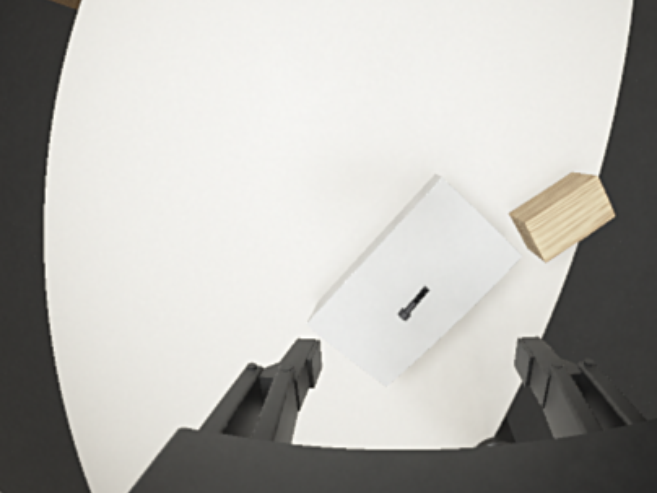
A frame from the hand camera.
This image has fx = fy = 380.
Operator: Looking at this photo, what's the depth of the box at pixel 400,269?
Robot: 453 millimeters
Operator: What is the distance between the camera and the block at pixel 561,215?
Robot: 407 millimeters
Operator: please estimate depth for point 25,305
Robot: 1736 millimeters
